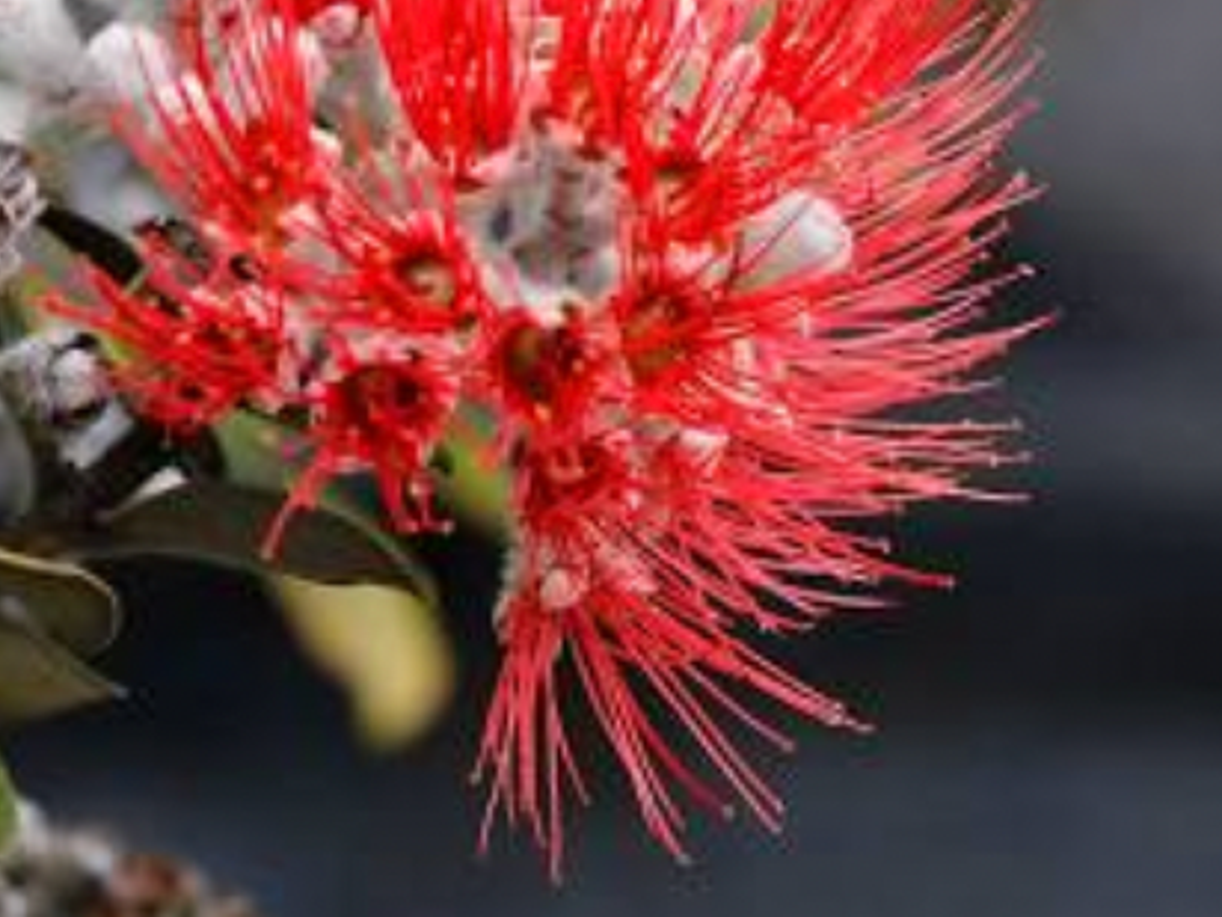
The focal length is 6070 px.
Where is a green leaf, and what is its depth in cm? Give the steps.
Position in the image: (247, 532)
Edges: (117, 514), (428, 577)
Size in the image = √((428 − 117)² + (577 − 514)²) = 317 px
Real size ≈ 2.2 cm
Distance = focal length × real size ÷ size in the image = 6070 × 2.2 ÷ 317 = 42.1 cm
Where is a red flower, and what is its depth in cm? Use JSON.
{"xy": [600, 221], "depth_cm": 39.1}
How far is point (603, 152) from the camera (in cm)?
39.0
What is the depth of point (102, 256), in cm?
41.8
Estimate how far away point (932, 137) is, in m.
0.416
